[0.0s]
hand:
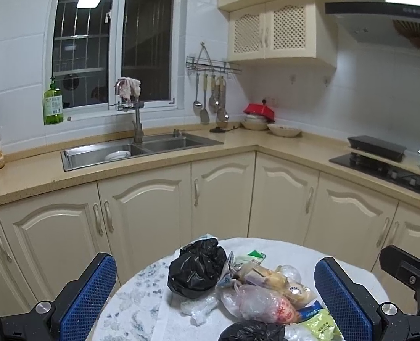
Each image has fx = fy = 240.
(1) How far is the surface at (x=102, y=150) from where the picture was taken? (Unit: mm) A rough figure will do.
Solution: 1127 mm
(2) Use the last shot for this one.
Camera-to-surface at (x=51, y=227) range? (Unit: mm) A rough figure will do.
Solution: 758 mm
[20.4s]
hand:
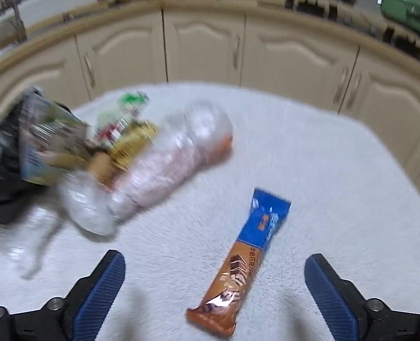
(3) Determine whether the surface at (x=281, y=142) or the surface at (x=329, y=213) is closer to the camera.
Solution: The surface at (x=329, y=213)
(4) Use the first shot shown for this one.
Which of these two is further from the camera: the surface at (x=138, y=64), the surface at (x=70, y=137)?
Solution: The surface at (x=138, y=64)
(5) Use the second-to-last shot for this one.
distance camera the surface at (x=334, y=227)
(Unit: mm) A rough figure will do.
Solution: 1001 mm
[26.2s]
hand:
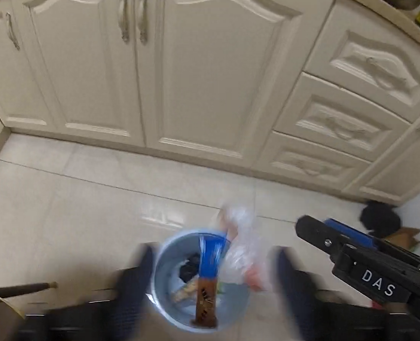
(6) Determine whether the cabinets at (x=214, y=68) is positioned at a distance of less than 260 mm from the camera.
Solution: No
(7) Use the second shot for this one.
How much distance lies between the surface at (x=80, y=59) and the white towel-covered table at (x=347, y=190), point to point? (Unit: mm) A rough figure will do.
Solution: 910 mm
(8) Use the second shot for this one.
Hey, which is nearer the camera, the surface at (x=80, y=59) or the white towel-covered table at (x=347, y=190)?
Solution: The white towel-covered table at (x=347, y=190)
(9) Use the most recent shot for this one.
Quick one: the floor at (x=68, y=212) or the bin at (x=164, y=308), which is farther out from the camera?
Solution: The floor
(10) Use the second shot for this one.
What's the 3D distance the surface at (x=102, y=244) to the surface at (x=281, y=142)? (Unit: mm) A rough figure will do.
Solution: 237 mm
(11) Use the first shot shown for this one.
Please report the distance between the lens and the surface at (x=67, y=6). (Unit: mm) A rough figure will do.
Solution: 1013 mm
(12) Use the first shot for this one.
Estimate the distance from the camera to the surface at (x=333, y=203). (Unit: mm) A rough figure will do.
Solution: 999 mm
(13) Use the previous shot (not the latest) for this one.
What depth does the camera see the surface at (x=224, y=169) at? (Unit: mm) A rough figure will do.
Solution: 269 mm
